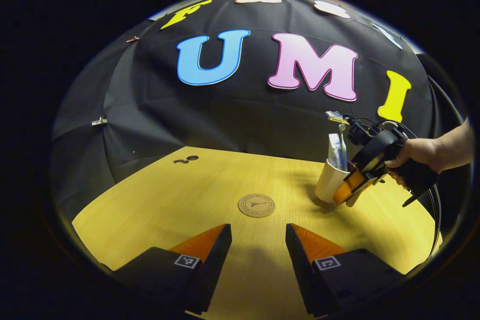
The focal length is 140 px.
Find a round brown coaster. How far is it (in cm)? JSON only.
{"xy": [256, 205], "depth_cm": 31.1}
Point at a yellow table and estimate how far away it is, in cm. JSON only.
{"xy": [163, 200], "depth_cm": 28.1}
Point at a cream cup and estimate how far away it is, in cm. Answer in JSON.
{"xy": [327, 183], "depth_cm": 28.9}
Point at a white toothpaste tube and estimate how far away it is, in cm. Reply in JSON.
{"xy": [334, 151], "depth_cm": 27.9}
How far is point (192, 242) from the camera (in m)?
0.099
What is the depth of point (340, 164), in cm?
27.4
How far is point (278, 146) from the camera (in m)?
0.602
